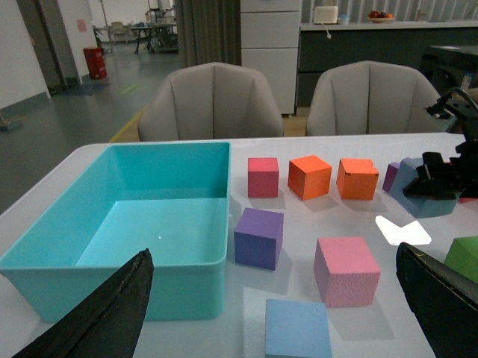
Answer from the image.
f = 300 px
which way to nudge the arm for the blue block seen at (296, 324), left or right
Right, judging by the image.
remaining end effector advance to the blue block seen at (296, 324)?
Around 10.0 centimetres to go.
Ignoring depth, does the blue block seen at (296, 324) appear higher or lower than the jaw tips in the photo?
In the photo, the blue block seen at (296, 324) appears lower than the jaw tips.
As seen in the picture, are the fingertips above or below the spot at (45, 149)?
The fingertips appear below the spot at (45, 149) in the picture.
